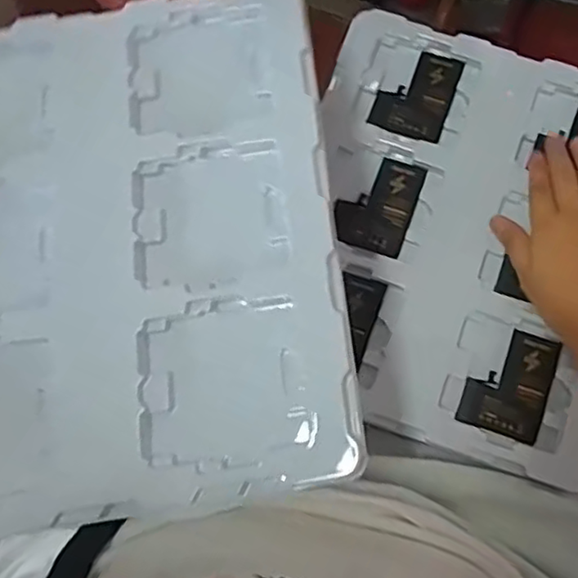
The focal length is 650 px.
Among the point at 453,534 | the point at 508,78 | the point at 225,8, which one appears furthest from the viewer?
the point at 508,78

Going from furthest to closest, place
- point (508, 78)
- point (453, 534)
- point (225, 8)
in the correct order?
1. point (508, 78)
2. point (225, 8)
3. point (453, 534)

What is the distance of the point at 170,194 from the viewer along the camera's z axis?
0.412 metres

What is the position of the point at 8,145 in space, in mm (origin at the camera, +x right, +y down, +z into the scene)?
(-172, -93, 441)

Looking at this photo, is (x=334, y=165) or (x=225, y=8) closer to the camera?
(x=225, y=8)

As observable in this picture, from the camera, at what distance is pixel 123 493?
0.371 m

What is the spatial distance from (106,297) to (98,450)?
83 mm

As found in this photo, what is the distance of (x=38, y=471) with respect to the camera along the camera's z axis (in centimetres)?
38.9

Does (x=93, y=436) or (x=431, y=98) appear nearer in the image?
(x=93, y=436)

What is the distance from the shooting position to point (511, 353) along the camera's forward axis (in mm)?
468

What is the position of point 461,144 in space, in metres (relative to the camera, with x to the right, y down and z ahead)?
(0.138, -0.116, 0.495)

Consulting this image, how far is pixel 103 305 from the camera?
1.292ft

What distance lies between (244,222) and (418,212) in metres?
0.162

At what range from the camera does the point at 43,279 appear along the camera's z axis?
40.5cm

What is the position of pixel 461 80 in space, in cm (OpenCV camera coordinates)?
(14.1, -17.1, 50.3)

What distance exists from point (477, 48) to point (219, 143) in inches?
9.40

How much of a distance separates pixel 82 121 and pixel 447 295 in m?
0.276

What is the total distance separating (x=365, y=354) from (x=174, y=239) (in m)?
0.167

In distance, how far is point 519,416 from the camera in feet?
1.506

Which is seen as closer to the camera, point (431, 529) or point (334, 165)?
point (431, 529)

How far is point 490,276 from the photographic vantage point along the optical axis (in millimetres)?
477

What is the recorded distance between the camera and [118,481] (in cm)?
37.2

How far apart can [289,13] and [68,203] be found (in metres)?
0.182
